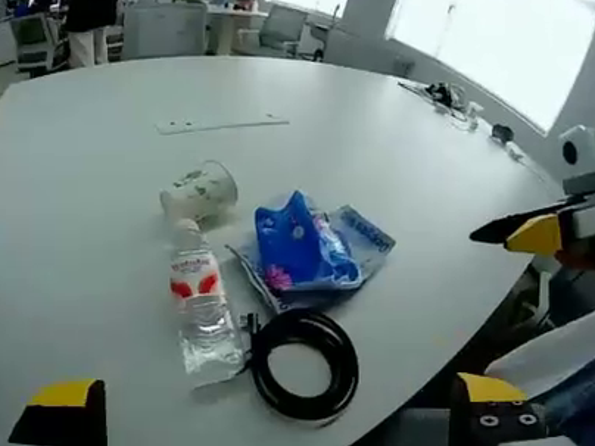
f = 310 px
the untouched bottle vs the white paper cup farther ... The white paper cup.
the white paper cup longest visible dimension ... 3.6 inches.
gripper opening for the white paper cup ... 2.4 inches.
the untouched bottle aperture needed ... 1.7 inches.
